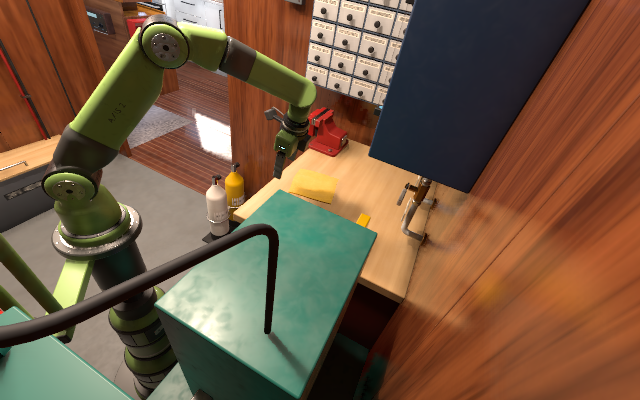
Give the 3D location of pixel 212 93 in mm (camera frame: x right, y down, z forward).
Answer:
(-1365, -1353, 3593)

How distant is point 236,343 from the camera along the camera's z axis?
37.7 centimetres

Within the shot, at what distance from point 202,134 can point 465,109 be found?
9.165 ft

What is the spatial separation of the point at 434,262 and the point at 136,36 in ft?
2.120

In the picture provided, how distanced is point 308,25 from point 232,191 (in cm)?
100.9

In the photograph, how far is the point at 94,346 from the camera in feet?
4.223

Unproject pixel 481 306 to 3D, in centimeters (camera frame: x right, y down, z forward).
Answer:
(15.3, 10.1, 26.7)

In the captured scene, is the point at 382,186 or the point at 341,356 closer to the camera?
the point at 341,356

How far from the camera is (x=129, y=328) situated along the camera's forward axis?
82.4 cm

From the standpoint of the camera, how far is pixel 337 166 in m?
1.111

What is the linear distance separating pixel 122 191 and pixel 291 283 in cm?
212.0

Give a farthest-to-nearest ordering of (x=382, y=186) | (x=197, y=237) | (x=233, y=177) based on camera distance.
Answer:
(x=197, y=237)
(x=233, y=177)
(x=382, y=186)

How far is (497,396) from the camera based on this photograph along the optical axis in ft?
0.612

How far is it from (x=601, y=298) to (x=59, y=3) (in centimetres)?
258.2

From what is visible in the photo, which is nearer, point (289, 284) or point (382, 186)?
point (289, 284)

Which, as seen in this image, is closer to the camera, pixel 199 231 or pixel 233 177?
pixel 233 177

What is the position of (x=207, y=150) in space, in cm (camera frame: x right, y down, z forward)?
(-103.9, -45.7, 261.2)

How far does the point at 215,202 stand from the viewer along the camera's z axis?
5.280 ft

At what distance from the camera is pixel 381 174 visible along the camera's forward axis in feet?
3.662

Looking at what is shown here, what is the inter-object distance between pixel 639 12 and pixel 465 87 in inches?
8.39

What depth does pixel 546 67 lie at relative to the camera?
37.6 centimetres

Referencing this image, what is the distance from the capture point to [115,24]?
9.018 ft

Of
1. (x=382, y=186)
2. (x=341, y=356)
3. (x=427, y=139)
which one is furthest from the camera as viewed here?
(x=382, y=186)
